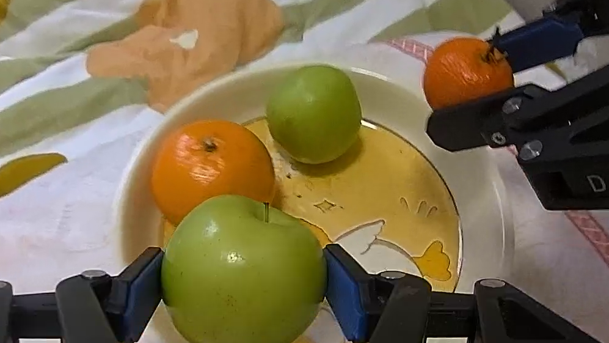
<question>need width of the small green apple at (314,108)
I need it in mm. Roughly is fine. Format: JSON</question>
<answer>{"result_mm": 50}</answer>
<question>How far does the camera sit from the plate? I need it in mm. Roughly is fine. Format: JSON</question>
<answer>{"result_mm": 237}</answer>
